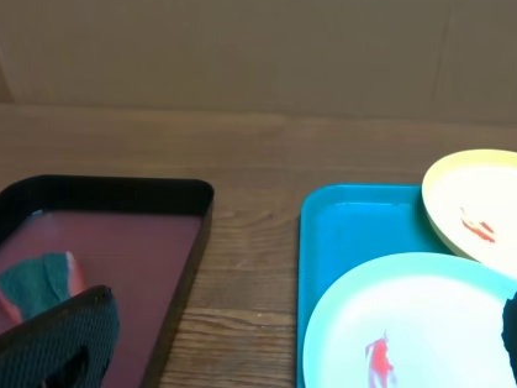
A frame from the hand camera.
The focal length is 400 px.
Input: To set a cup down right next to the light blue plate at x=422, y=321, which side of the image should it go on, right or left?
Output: right
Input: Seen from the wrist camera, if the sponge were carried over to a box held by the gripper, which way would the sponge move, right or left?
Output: right
